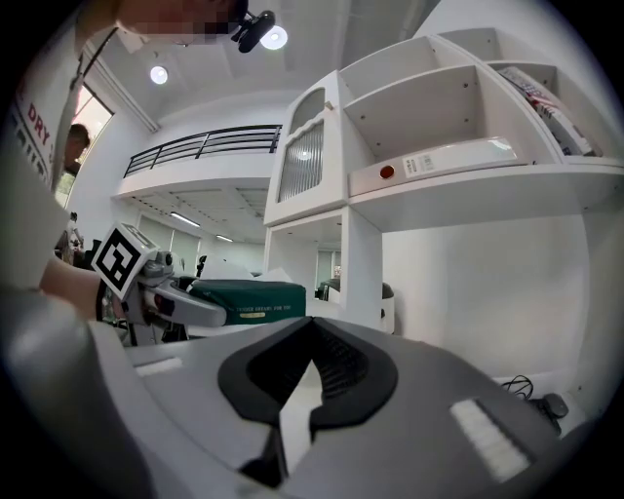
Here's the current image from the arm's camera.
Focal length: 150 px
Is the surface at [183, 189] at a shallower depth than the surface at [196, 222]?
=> yes
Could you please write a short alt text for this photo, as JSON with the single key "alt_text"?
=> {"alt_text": "Fisheye view from a gripper of a white shelving unit, a dark green pack and a second gripper in a bright indoor space with a balcony."}
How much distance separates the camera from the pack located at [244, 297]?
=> 0.16 m
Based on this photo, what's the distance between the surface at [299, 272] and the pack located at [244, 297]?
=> 0.37 m
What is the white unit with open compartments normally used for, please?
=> Storing and displaying things.
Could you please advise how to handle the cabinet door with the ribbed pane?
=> Open it gently by its knob.
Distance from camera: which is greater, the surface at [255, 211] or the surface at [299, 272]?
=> the surface at [255, 211]
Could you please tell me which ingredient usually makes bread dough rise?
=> Yeast.
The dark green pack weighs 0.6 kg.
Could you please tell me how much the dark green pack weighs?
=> The dark green pack weighs 0.6 kg.
